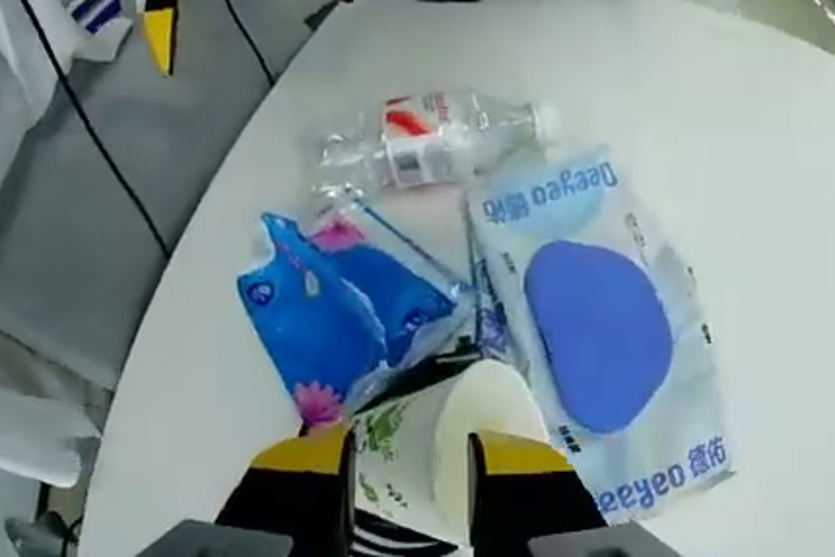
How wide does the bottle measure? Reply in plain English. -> The real-world width of the bottle is close to 2.2 inches.
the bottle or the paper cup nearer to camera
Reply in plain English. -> From the camera's viewpoint, the closer of the bottle and the paper cup is the paper cup.
